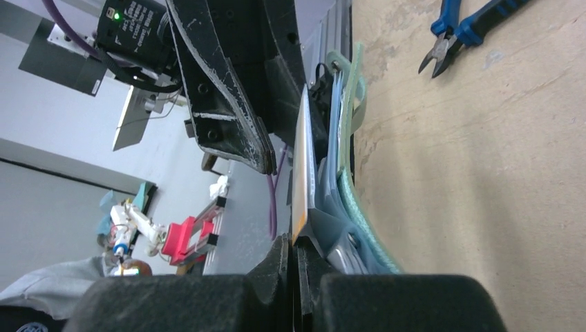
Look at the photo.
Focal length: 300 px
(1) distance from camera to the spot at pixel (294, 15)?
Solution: 7.4 inches.
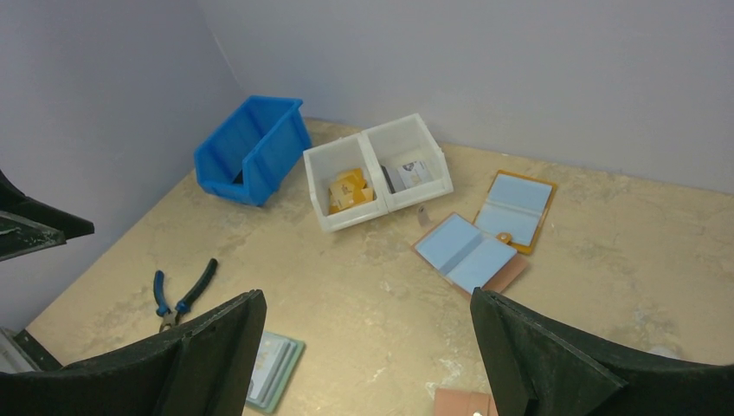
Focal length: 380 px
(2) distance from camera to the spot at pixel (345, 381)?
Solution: 20.4 inches.
